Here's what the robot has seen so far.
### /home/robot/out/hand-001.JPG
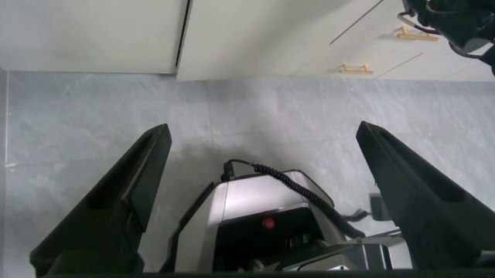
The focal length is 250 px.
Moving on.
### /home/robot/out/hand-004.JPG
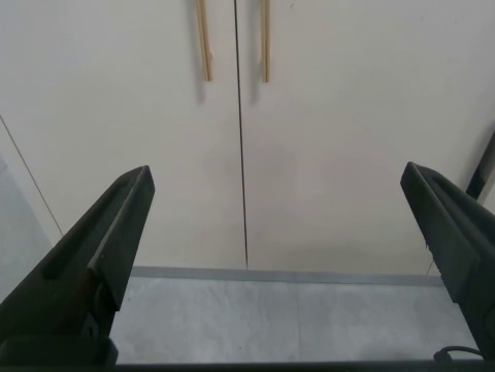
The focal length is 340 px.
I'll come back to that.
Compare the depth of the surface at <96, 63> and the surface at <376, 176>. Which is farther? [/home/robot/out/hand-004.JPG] surface at <376, 176>
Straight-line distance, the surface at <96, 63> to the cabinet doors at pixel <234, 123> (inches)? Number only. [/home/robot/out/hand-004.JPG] 8.7
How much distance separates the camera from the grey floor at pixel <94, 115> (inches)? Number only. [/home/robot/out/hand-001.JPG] 29.5
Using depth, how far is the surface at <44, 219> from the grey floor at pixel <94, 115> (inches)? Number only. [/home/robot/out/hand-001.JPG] 12.1
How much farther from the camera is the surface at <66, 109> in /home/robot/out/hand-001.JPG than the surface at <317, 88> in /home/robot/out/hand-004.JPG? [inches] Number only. 8.9
